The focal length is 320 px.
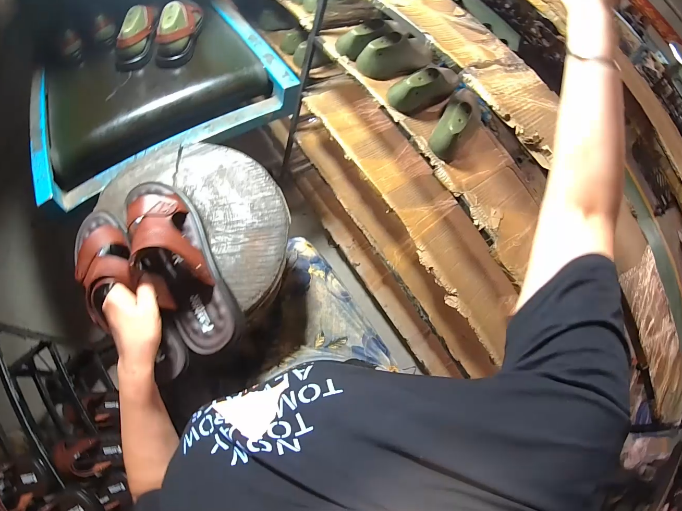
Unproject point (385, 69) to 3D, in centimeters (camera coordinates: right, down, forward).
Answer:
(10.3, -40.6, 61.7)

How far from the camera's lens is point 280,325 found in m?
0.663

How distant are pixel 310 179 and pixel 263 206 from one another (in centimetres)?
69.2

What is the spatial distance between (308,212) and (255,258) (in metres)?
0.768

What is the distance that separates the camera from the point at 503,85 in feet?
1.460

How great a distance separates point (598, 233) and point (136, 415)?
0.555m

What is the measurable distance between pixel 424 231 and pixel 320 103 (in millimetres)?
453

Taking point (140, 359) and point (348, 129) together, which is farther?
point (348, 129)

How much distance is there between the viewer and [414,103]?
0.610 metres

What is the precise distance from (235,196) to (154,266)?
0.179 metres

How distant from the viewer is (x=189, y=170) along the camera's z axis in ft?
1.652

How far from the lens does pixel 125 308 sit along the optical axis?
1.022 feet

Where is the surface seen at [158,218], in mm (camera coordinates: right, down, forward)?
(-246, -47, 381)

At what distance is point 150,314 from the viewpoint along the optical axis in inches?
12.98

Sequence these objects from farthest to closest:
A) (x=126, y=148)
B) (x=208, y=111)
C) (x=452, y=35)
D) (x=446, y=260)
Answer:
(x=446, y=260) → (x=208, y=111) → (x=126, y=148) → (x=452, y=35)

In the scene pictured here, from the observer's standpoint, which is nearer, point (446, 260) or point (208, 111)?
point (208, 111)

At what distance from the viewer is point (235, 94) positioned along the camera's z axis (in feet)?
2.021

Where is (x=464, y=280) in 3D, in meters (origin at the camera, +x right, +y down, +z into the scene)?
(0.312, 0.066, 0.772)

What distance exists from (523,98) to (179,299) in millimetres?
635

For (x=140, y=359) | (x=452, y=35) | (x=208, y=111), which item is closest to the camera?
(x=140, y=359)

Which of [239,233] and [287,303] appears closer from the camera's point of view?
[239,233]

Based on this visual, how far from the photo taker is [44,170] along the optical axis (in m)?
0.400

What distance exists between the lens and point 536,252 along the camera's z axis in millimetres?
307
